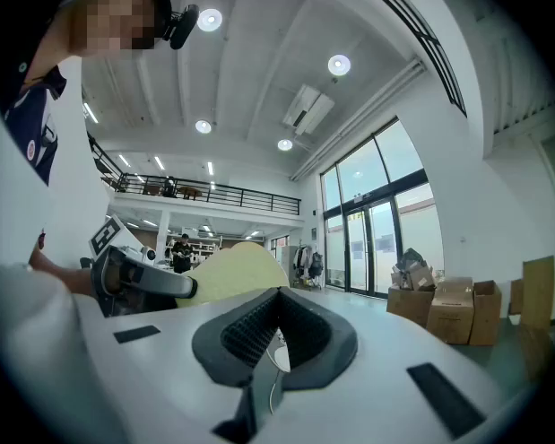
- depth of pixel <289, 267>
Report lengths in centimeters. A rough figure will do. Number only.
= 550
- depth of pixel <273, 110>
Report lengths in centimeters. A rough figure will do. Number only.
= 417
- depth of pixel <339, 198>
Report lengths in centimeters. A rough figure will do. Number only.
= 441
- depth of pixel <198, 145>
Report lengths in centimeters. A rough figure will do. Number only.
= 503
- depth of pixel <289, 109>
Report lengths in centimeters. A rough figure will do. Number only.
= 345
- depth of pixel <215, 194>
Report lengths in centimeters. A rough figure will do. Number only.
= 494
